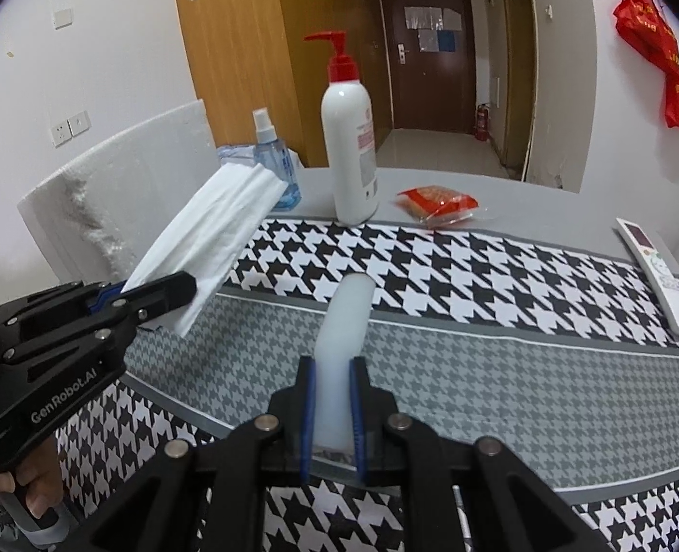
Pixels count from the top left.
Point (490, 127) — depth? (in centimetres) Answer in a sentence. In camera coordinates, point (490, 127) has a depth of 277.6 cm.
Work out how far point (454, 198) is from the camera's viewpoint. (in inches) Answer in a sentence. Point (454, 198) lies at roughly 11.0 in from the camera.
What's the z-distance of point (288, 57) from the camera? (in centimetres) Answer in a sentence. In this image, the depth of point (288, 57) is roughly 104.0 cm.
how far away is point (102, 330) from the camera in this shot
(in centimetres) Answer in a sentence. The estimated depth of point (102, 330) from the camera is 8.5 cm.
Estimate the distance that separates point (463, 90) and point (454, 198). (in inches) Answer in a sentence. Measured point to point, point (463, 90) and point (454, 198) are 139.7 in apart.
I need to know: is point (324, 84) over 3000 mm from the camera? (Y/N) N.
